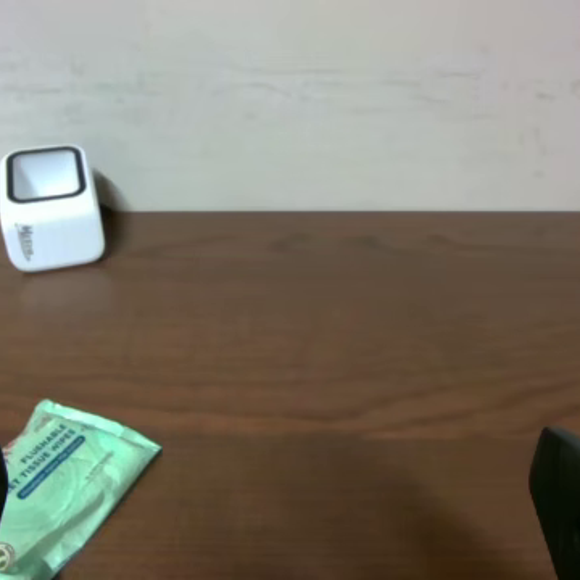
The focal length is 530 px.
### If we only count the gripper's forward direction, how far is the mint wipes pack from the fingertips? In metres, please. Format: JSON
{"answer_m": 0.144}

### am i left of the mint wipes pack
Format: JSON
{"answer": false}

